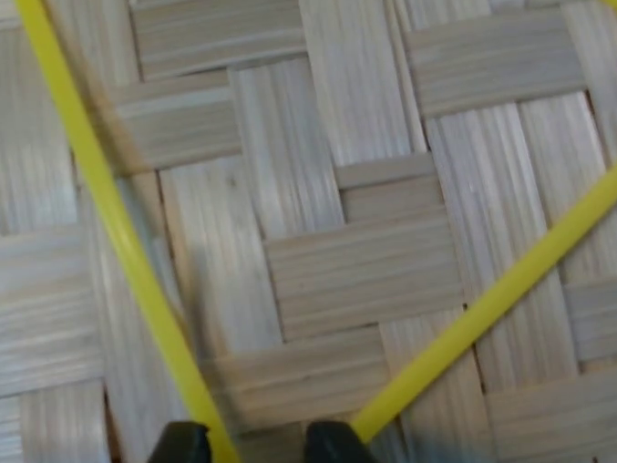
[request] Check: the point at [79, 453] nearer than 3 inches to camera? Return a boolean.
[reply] False
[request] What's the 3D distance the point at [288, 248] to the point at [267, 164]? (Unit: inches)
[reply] 0.6
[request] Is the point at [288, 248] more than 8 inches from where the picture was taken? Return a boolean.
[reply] False
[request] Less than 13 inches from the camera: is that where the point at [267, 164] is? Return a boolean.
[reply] True
